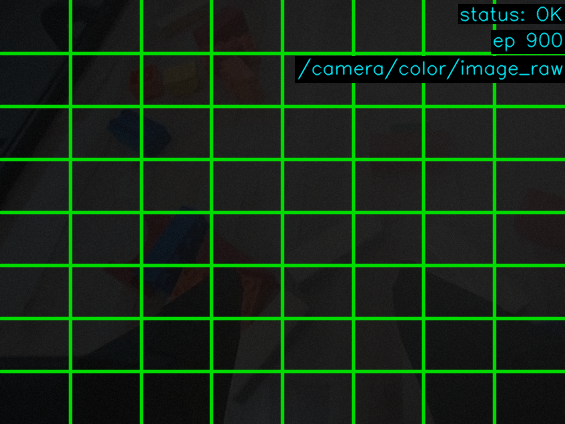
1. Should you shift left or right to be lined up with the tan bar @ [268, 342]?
Left
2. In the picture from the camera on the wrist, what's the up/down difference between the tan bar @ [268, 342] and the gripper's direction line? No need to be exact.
11 centimetres down
